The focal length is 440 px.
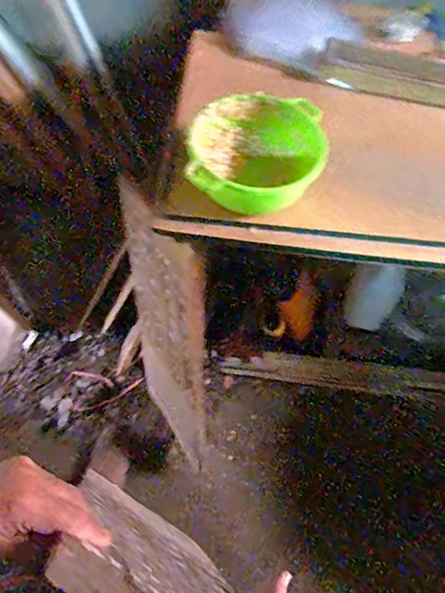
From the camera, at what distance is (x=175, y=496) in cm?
124.5

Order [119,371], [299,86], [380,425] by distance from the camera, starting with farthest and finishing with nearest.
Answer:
[119,371] > [380,425] > [299,86]

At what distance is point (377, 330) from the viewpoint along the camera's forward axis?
4.201 ft

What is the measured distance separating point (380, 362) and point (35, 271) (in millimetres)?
1275

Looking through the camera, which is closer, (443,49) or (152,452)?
(443,49)

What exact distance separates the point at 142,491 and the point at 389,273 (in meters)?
0.947

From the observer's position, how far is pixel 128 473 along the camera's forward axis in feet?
4.284

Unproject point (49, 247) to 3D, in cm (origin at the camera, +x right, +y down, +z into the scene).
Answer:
(-66.6, -18.9, 167.8)

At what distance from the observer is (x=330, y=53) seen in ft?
2.896

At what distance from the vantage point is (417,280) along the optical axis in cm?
121.7

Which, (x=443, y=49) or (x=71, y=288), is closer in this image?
(x=443, y=49)

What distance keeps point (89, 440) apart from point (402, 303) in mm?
1041

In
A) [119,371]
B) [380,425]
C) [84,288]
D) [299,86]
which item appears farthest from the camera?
[84,288]

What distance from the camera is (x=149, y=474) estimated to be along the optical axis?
4.237 feet

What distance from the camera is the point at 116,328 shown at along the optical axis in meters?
1.546

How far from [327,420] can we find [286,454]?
15.4 centimetres

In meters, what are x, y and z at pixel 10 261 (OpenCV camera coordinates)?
(-0.815, -0.136, 1.684)

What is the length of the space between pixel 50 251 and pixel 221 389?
2.846 ft

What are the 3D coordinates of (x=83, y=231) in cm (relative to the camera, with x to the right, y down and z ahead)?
(-53.6, -25.1, 167.7)

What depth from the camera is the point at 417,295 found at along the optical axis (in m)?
1.211

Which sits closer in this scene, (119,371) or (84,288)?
(119,371)

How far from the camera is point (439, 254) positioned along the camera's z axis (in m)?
0.732

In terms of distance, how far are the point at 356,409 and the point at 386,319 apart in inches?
10.91
